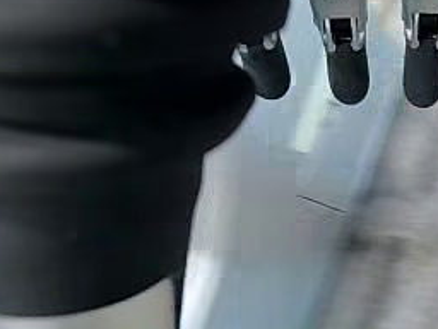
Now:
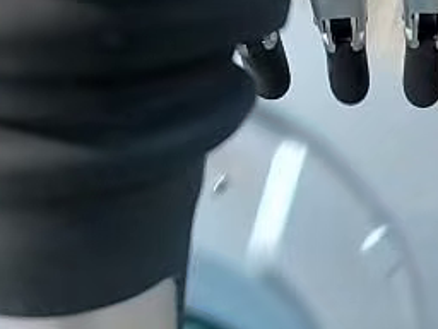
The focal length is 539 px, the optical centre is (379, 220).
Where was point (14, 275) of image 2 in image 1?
on the gripper
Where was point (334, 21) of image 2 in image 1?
on the gripper
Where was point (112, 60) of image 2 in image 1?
on the gripper
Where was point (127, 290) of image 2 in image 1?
on the gripper
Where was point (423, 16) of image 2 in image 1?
on the gripper
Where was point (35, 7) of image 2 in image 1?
on the gripper
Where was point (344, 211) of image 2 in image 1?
out of view
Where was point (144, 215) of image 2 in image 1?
on the gripper
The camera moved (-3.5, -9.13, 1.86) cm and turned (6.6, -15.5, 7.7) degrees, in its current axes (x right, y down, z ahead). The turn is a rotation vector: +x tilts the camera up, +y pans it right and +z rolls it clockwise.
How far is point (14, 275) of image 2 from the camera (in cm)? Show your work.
Same point in image 1: it moves with the camera, so can't triangulate
Estimated depth ≈ 5.8 cm
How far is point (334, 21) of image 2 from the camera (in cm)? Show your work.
Same point in image 1: it moves with the camera, so can't triangulate
Estimated depth ≈ 14.4 cm
